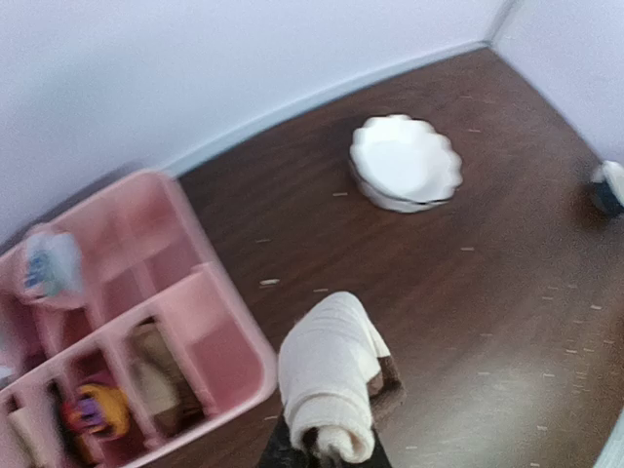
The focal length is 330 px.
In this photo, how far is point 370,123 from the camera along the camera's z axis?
409 millimetres

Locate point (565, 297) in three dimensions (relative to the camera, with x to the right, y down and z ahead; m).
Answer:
(0.379, 0.083, 0.406)

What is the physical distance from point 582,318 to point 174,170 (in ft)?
2.091

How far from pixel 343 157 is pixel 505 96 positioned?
434 mm

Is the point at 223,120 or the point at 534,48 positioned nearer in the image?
the point at 223,120

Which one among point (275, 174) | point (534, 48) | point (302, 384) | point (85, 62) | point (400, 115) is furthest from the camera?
point (534, 48)

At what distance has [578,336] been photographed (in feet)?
1.261

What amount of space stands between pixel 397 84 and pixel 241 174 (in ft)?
1.047

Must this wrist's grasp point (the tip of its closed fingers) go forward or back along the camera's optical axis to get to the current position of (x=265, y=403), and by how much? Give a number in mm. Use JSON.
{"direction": "forward", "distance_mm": 206}

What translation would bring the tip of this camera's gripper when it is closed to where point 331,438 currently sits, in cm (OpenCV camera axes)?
(0.1, -0.8, -2.6)

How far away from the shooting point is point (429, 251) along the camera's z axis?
1.288 feet

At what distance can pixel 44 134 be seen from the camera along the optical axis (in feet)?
0.750

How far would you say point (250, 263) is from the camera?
13.79 inches

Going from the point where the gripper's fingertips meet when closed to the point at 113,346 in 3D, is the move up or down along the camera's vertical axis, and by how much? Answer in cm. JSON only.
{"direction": "down", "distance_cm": 3.7}

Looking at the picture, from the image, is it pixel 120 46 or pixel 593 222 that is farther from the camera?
pixel 593 222

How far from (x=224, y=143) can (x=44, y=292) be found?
283mm

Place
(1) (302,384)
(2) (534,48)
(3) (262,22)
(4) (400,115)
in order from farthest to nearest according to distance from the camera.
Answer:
(2) (534,48) > (4) (400,115) > (3) (262,22) > (1) (302,384)

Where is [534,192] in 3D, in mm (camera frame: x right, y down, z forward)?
(363, -88, 472)

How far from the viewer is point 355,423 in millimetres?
74

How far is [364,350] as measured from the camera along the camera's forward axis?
10.5 centimetres

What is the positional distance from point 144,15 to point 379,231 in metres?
0.346

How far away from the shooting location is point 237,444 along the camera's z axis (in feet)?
0.910

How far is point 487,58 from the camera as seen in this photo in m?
0.622

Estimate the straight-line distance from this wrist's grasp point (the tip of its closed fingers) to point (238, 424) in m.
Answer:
0.244

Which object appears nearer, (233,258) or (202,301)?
(202,301)

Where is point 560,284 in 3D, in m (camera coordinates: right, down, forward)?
(0.370, 0.062, 0.413)

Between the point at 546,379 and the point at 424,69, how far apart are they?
56.4cm
